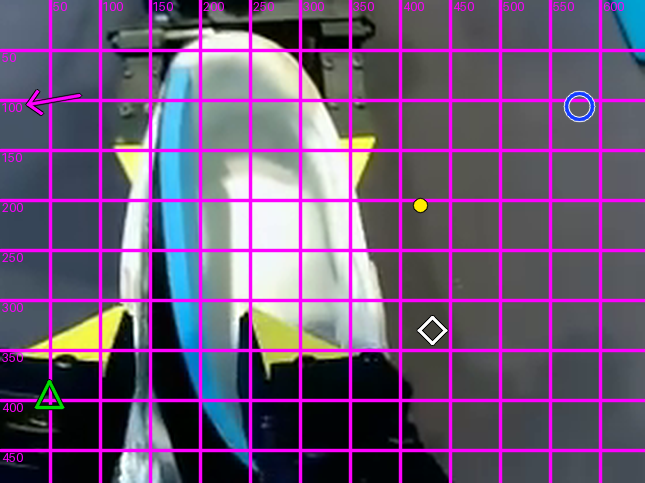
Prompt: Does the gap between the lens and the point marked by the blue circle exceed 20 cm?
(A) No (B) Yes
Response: (B) Yes

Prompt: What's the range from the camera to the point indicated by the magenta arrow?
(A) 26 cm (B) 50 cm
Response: (A) 26 cm

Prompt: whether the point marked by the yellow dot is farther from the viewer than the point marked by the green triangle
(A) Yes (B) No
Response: (A) Yes

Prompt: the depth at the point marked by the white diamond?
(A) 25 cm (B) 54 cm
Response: (A) 25 cm

